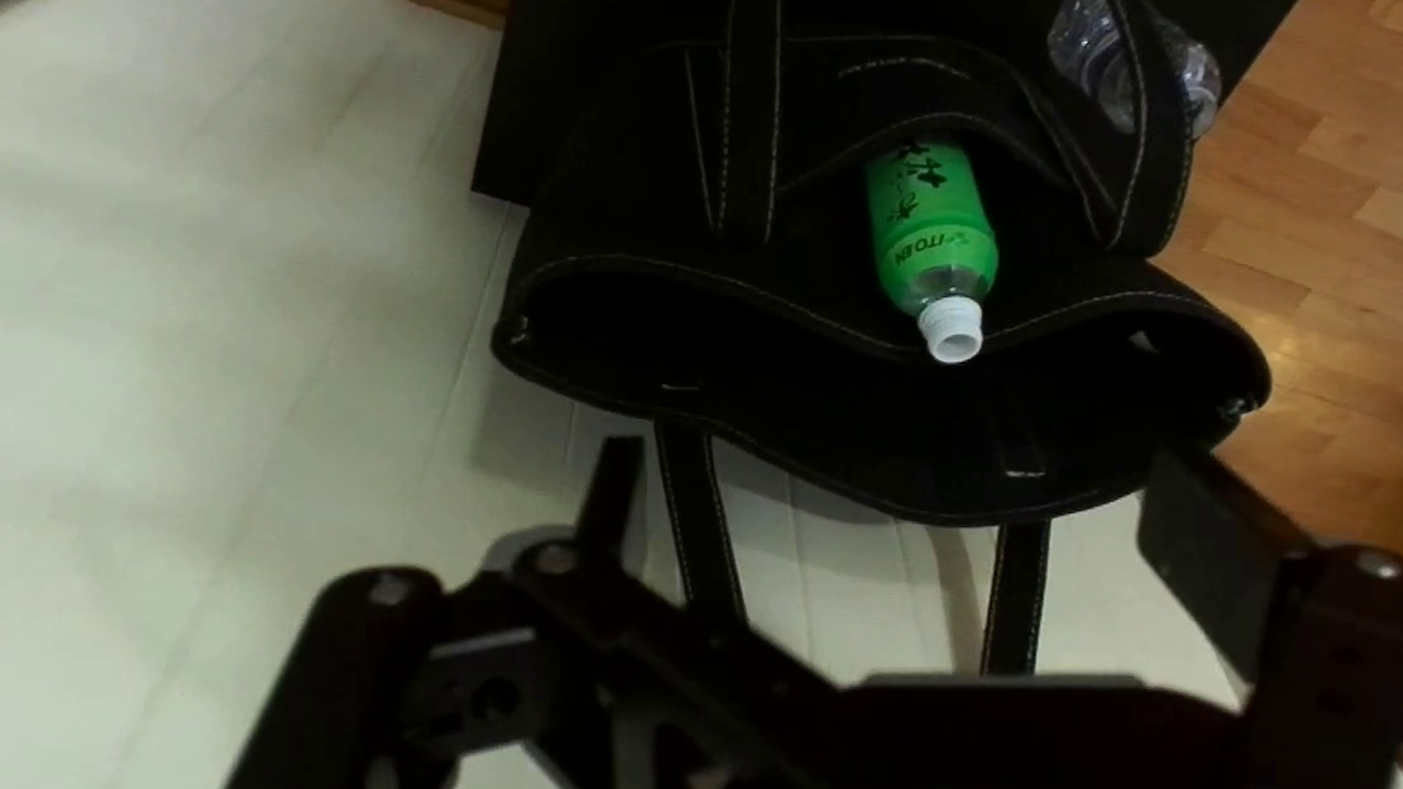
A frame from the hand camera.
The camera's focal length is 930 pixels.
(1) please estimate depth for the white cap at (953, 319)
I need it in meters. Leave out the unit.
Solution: 0.473
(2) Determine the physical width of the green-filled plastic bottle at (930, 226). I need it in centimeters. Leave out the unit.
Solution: 6.2
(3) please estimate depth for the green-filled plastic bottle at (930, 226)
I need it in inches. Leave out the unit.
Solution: 19.4
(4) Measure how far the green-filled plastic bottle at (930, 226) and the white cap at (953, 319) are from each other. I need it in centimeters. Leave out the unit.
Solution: 5.4
